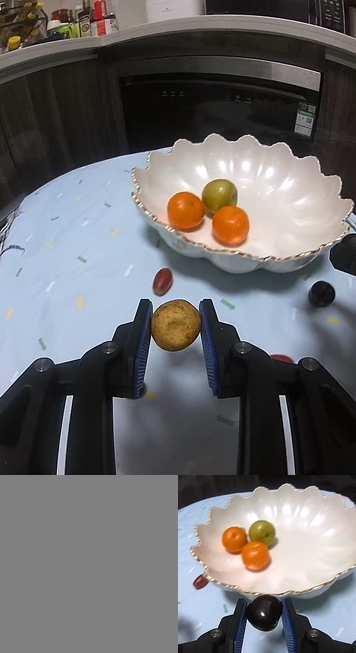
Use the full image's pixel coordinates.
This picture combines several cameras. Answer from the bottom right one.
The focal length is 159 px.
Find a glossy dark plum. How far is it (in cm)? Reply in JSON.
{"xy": [264, 612], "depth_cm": 10.3}
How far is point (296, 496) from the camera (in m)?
0.327
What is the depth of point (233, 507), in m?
0.327
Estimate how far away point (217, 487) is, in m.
0.674
